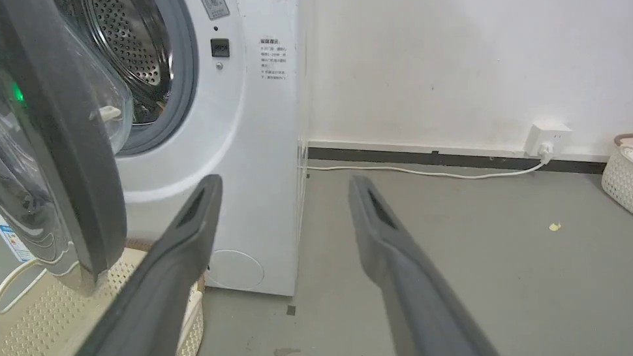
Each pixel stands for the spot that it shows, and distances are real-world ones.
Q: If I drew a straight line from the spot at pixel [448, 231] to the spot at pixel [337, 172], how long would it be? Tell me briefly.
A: Somewhere around 0.355 meters.
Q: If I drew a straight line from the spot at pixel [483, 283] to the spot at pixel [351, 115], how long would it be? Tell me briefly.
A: Somewhere around 0.549 meters.
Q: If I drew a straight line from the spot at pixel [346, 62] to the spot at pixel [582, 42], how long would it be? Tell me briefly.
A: Somewhere around 0.584 meters.
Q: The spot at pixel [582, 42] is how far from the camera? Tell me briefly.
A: 0.860 meters.
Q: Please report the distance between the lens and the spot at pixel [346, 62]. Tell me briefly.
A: It's roughly 0.898 meters from the lens.
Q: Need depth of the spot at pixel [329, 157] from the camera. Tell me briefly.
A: It's about 1.039 meters away.
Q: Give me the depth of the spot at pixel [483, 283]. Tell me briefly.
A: About 0.706 meters.
